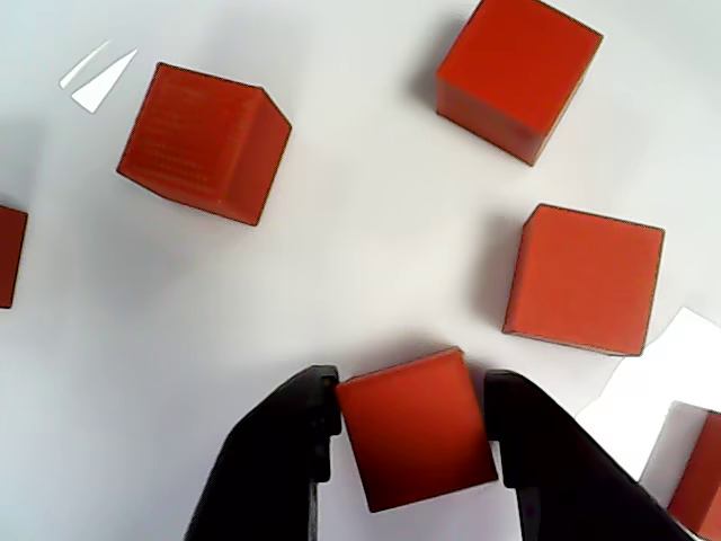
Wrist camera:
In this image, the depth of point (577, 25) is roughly 90 mm.
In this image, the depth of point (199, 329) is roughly 107 mm.
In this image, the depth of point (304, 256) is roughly 108 mm.
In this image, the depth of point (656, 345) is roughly 103 mm.
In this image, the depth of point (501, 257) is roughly 107 mm.
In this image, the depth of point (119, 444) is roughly 104 mm.
